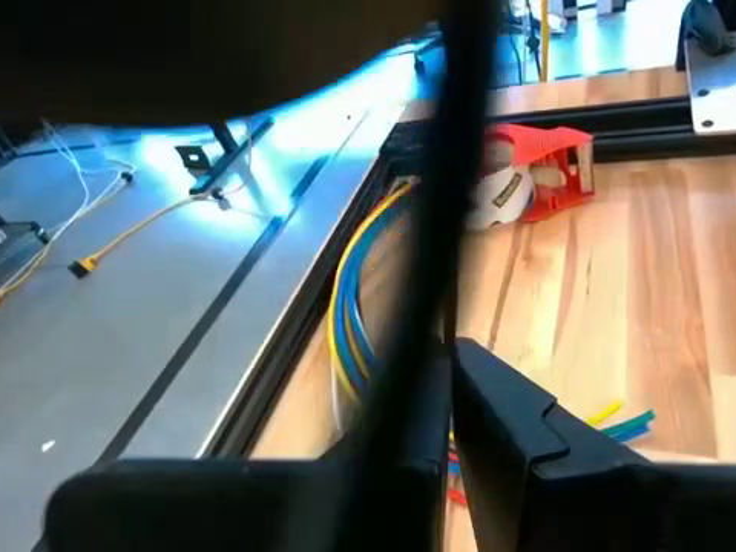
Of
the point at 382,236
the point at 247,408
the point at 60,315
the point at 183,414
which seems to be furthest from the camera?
the point at 60,315

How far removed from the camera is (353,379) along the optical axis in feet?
1.067

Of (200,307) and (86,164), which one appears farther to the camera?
(86,164)

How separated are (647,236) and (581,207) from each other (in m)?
0.056

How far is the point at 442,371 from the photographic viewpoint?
84 millimetres

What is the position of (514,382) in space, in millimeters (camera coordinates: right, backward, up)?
(24, -78, -17)

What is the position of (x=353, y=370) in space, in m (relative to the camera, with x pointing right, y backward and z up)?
(-0.009, -0.329, -0.062)

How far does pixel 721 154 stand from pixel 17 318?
249.3 cm

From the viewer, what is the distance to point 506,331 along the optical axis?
0.317 meters

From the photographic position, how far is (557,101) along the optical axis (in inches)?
19.09

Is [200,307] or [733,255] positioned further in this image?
[200,307]

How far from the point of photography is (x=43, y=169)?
3289 millimetres

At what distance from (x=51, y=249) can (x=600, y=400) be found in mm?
2784

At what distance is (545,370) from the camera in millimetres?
290

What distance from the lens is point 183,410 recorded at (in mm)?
1472

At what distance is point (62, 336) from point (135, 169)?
1.259 metres

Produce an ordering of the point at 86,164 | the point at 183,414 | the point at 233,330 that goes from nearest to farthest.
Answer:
the point at 183,414 → the point at 233,330 → the point at 86,164

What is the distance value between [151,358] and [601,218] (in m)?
1.639

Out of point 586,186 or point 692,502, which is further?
point 586,186

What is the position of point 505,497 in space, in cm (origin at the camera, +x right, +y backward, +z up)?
(1.8, -6.4, -2.9)

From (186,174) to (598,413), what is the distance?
8.734ft

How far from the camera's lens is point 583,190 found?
383mm

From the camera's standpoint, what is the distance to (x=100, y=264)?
2.239 metres
